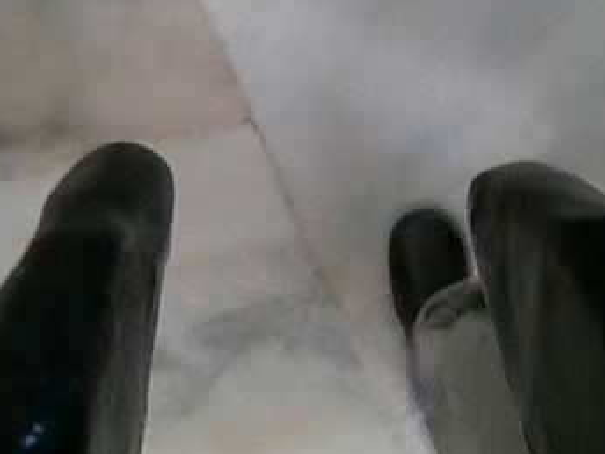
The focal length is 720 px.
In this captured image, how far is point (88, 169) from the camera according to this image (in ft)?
0.301

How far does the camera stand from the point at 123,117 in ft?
2.042

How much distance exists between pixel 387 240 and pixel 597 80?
22.2 cm

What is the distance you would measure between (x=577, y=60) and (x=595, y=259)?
587 millimetres

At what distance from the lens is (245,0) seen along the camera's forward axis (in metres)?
0.600

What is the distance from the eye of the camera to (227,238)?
0.635 metres

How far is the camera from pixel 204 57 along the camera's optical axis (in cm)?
61.0

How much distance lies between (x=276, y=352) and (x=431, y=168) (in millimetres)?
212

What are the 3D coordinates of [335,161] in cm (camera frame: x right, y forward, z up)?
(2.8, 62.0, 5.7)

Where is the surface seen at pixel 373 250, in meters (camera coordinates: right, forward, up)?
(0.062, 0.632, -0.020)

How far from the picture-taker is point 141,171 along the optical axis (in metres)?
0.092

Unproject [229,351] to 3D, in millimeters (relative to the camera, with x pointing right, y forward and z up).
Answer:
(-65, 653, -109)

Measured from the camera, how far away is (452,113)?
612mm

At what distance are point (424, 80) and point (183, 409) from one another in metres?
0.362

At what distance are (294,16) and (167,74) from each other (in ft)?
0.396

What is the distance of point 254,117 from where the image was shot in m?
0.617

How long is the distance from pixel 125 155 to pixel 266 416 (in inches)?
23.40

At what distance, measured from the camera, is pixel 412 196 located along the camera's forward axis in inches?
24.57
